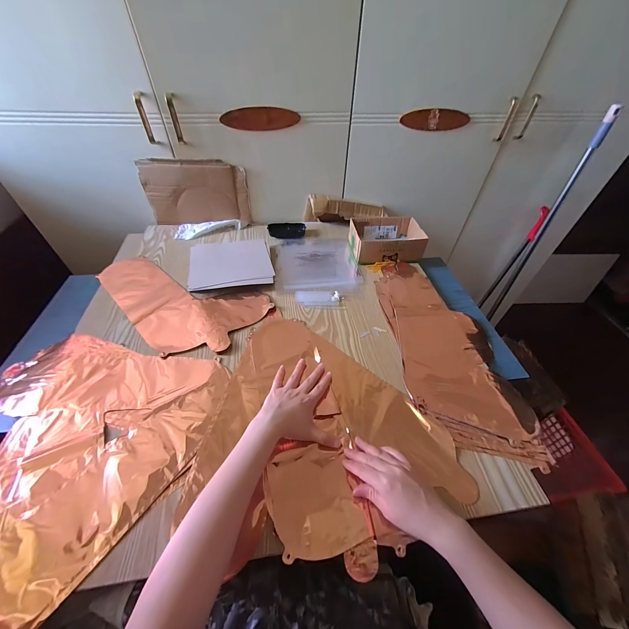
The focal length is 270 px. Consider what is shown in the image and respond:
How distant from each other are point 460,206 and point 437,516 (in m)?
0.966

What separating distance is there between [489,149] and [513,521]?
3.336ft

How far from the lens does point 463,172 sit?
893 millimetres

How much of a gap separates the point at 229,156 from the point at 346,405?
0.712 meters

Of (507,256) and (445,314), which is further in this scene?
(507,256)

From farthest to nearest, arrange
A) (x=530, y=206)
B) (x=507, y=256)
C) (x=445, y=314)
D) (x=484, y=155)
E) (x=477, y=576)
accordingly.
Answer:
(x=507, y=256)
(x=530, y=206)
(x=484, y=155)
(x=445, y=314)
(x=477, y=576)

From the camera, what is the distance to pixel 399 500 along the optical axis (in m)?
0.333

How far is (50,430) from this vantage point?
427 millimetres

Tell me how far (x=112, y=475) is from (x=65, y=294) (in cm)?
50.7

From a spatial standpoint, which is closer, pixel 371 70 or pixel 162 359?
pixel 162 359

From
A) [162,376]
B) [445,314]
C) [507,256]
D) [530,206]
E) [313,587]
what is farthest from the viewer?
[507,256]

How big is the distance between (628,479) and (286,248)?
8.018 ft

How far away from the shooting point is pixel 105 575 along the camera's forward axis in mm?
315

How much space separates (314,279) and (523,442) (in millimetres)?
516

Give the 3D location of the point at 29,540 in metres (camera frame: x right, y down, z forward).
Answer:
(-0.355, 0.281, 0.341)

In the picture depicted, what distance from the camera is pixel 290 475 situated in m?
0.388

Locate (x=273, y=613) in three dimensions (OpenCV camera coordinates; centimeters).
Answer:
(-5.0, 36.5, 33.4)

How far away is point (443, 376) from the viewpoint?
509mm

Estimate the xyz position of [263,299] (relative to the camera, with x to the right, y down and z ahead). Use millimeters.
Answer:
(-119, -34, 635)

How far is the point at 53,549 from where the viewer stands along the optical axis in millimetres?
340

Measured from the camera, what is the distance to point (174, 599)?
0.786ft

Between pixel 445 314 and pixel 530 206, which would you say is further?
pixel 530 206

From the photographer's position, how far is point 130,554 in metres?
0.331
